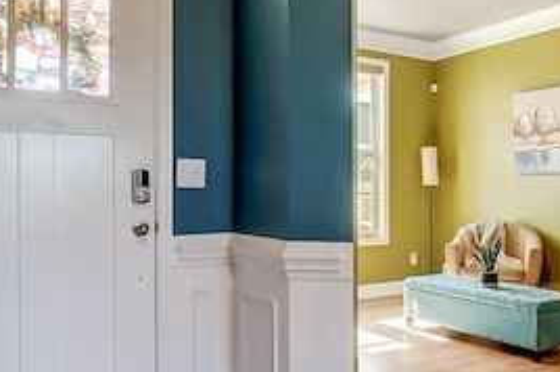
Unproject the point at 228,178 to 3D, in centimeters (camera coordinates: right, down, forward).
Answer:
(-23, -4, 288)

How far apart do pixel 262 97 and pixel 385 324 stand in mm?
3015

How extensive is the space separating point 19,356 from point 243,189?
109 cm

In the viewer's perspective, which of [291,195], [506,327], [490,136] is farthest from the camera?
[490,136]

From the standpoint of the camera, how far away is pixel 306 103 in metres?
2.39

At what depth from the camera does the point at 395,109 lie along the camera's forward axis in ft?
21.4

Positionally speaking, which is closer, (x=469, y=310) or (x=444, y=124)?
(x=469, y=310)

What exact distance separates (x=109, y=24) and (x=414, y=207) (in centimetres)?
468

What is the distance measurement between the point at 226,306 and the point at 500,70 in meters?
4.25

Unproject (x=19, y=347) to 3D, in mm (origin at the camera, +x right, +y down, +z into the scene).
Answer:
(-980, 614, 2481)

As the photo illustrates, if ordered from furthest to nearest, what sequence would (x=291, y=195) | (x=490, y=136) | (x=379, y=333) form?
(x=490, y=136)
(x=379, y=333)
(x=291, y=195)

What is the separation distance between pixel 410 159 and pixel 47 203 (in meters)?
4.73

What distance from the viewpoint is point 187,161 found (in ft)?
9.08

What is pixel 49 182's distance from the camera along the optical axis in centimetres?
251

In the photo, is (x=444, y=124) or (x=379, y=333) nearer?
(x=379, y=333)

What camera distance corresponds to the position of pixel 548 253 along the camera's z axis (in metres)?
5.46

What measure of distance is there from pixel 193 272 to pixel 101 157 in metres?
0.64

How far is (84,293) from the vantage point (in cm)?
258

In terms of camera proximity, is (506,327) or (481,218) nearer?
(506,327)

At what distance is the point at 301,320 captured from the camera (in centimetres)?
239

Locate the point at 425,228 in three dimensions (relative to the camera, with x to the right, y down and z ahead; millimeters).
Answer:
(1625, 469, 6728)

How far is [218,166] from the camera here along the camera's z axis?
285 cm

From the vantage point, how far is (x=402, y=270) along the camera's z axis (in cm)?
650
